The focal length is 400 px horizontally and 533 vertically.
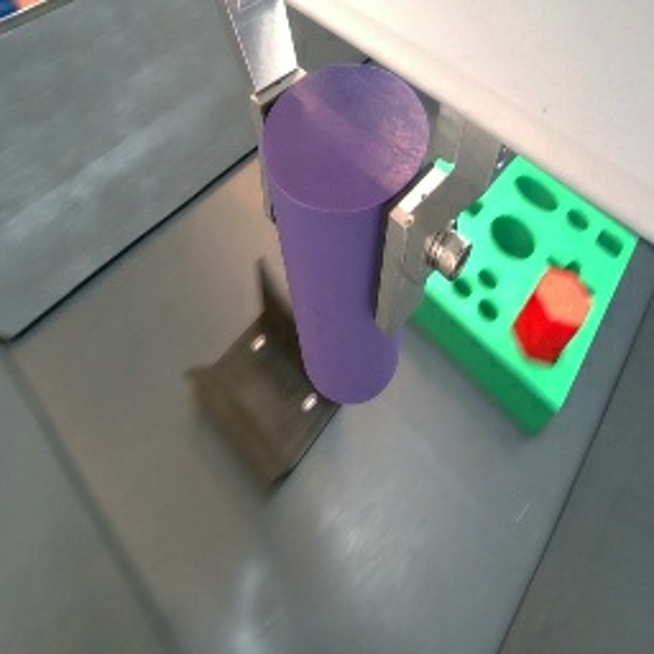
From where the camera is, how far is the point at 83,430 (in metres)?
0.394

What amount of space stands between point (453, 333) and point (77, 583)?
38.0 cm

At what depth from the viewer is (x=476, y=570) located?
14.06 inches

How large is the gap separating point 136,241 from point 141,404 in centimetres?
17.0

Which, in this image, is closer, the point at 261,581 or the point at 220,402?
the point at 261,581

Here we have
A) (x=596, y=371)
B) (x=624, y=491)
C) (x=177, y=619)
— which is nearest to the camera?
(x=177, y=619)

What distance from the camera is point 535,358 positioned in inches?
15.38

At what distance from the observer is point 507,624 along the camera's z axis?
0.340m

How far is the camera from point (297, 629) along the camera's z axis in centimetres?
33.2

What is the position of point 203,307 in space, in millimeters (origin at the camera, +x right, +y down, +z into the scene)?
(-134, -16, 459)

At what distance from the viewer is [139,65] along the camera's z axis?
48.6 centimetres

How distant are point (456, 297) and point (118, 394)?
1.182 ft

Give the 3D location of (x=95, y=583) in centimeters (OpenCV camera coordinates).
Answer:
(-17.8, 15.4, 31.4)

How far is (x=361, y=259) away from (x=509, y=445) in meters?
0.356

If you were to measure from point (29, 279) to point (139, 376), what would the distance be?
15.0 centimetres

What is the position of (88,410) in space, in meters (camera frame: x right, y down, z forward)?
(-0.236, 0.064, 0.403)

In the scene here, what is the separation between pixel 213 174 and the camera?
0.539m

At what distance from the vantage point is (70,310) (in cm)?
45.0

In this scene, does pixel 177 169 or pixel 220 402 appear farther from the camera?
pixel 177 169

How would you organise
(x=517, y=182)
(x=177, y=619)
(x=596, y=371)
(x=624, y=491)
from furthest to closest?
1. (x=517, y=182)
2. (x=596, y=371)
3. (x=624, y=491)
4. (x=177, y=619)

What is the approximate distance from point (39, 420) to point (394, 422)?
35.4 cm

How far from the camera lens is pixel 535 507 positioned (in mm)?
383

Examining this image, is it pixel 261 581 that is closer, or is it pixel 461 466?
pixel 261 581
